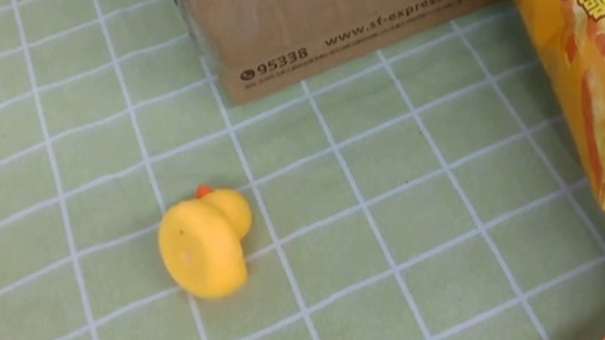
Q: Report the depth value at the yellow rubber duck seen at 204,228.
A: 426 mm
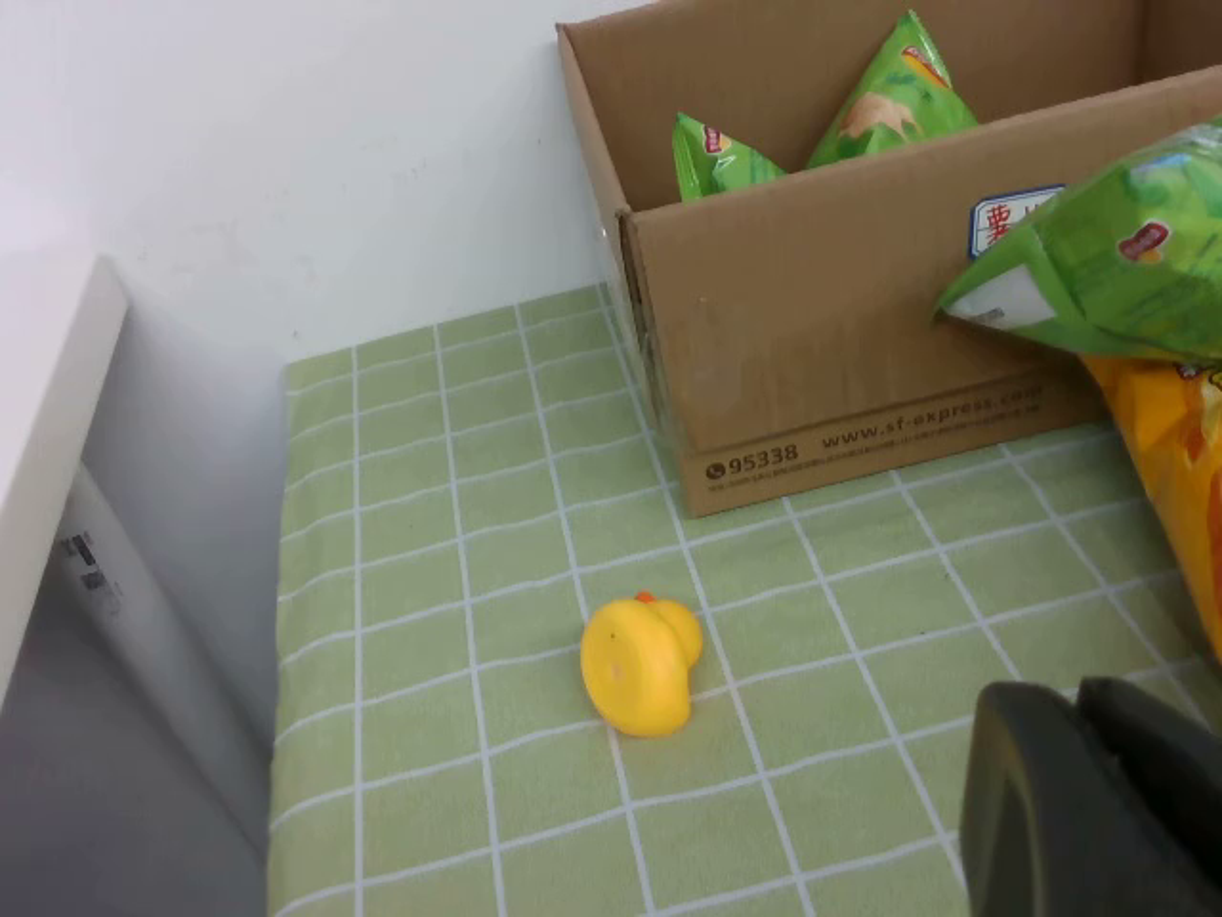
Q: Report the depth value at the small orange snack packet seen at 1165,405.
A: 397 mm
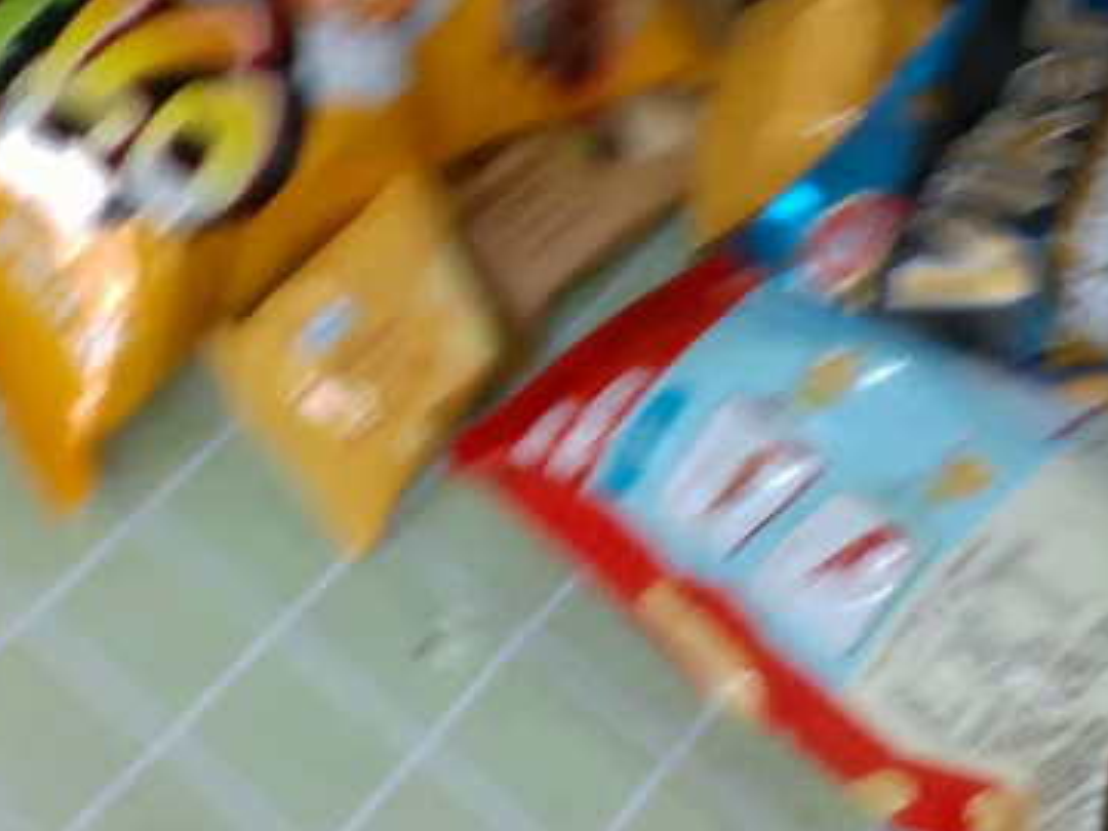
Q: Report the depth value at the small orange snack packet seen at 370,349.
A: 483 mm
